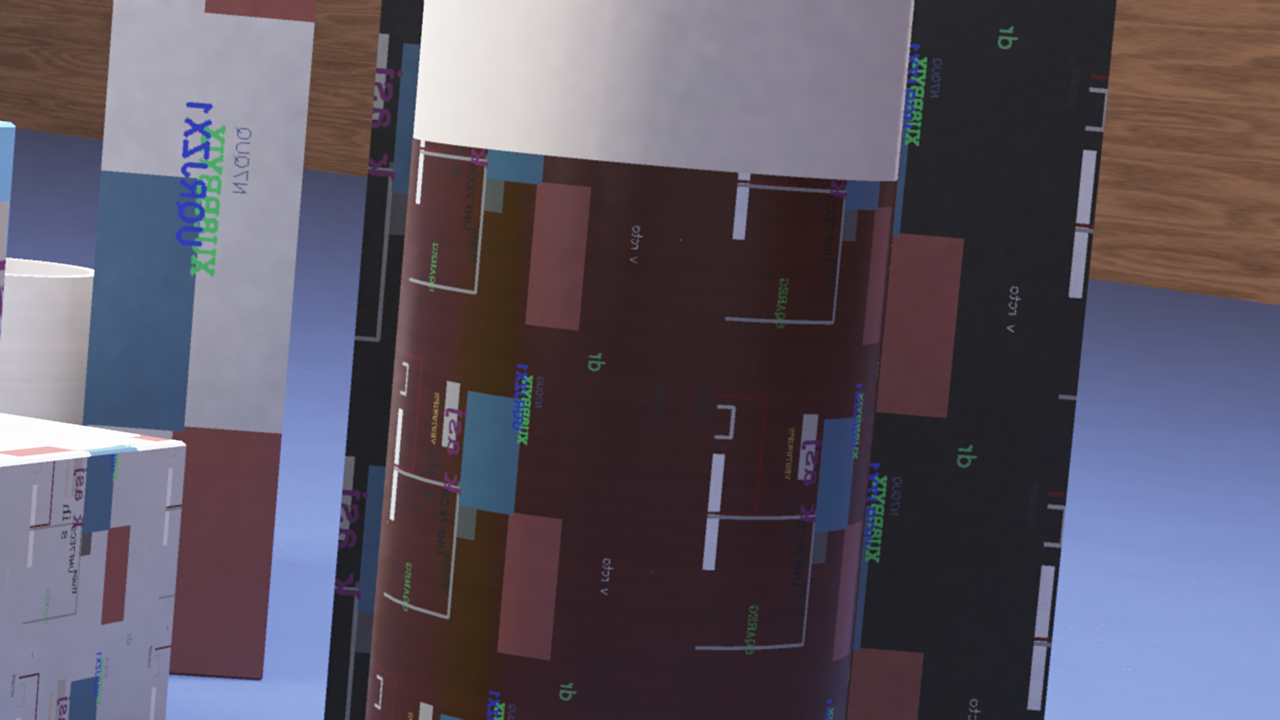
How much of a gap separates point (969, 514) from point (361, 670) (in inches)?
5.36

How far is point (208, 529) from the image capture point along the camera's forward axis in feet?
2.836

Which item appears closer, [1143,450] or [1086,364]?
[1143,450]

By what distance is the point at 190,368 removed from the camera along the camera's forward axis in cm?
86.0

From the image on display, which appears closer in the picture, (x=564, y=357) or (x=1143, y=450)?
(x=564, y=357)

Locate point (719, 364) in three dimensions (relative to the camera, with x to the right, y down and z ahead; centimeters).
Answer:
(1.4, 0.1, 55.5)

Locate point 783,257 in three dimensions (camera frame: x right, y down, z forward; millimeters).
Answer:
(24, -17, 558)

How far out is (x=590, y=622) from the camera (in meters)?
0.557

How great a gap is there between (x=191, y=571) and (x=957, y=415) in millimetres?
249

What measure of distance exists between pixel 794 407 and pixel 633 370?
30 mm

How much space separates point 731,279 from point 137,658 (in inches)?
11.17

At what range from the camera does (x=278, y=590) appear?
39.95 inches

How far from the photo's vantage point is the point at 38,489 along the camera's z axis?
0.743m

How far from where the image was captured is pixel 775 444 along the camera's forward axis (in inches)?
22.11

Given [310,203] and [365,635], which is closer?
[365,635]

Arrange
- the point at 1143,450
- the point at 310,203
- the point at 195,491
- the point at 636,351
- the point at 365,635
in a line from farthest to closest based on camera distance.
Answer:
the point at 310,203 → the point at 1143,450 → the point at 195,491 → the point at 365,635 → the point at 636,351

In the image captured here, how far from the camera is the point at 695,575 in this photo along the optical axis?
558 millimetres

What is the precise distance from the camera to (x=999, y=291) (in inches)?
27.78

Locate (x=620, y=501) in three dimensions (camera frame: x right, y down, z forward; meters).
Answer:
(-0.003, 0.024, 0.555)

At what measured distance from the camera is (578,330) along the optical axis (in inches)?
21.79

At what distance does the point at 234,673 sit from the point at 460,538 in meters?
0.317

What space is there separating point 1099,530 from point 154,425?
570 millimetres

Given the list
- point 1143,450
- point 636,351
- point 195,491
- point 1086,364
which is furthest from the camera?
point 1086,364
